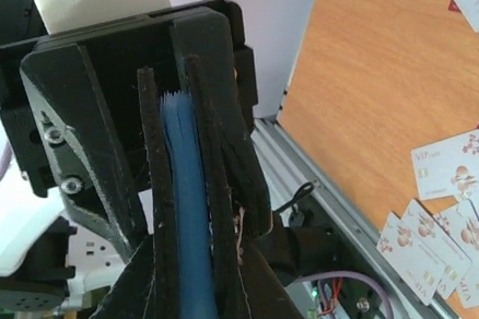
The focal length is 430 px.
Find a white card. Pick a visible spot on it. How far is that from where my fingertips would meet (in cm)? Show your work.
Where the fingertips would meet: at (197, 255), depth: about 9.5 cm
White card: at (415, 263), depth: about 44.6 cm
Ahead = object depth - fingertip depth = 44.6 - 9.5 = 35.1 cm
Right of the fingertips: about 23.0 cm
Down from the fingertips: about 13.5 cm
Distance = sqrt(ahead^2 + right^2 + down^2) = sqrt(35.1^2 + 23.0^2 + 13.5^2) = 44.1 cm
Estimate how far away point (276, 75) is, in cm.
79.3
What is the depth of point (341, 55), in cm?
59.9
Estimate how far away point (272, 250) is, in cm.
51.0
